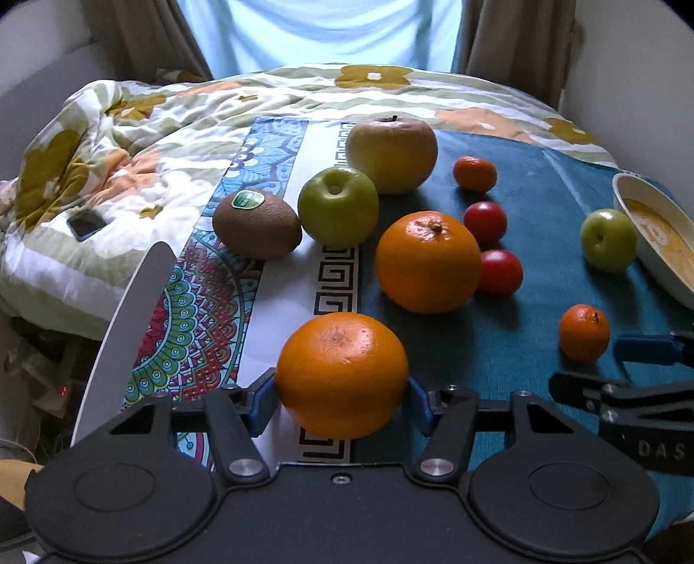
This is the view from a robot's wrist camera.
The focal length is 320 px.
dist the green apple at (337, 206) to the big yellow apple at (391, 154): 69 millimetres.
the phone at (86, 223) observed depth: 545 millimetres.
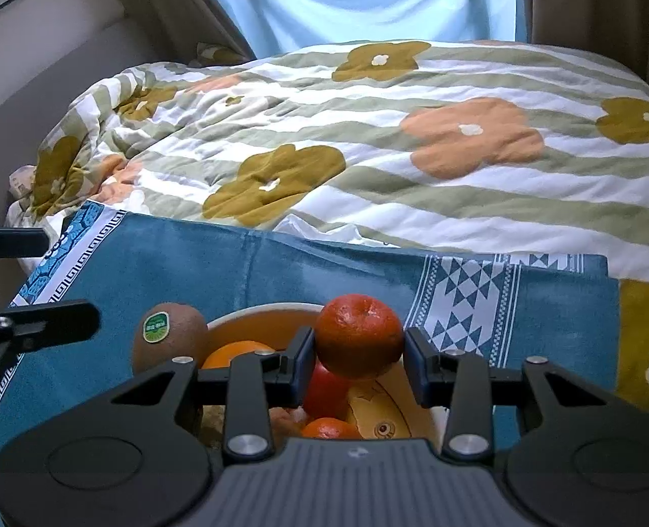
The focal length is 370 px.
dist the bowl at (261, 314) to the tangerine at (359, 342): 119 millimetres.
the bowl at (261, 314) observed depth: 237 millimetres.
